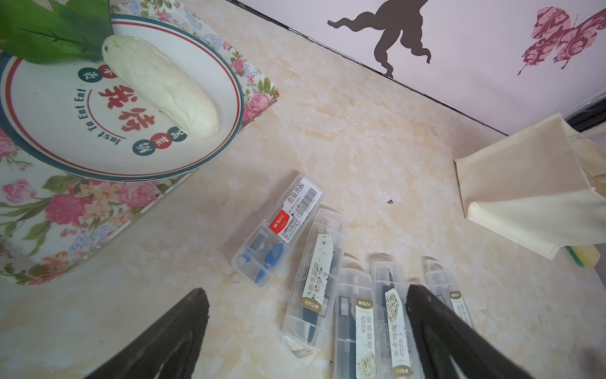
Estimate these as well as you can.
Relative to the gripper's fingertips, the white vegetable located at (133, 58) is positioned 15.7 cm to the left, 9.5 cm up and 15.8 cm forward.
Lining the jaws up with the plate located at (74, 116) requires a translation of 21.3 cm to the left and 5.0 cm up.
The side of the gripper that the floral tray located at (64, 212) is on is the left.
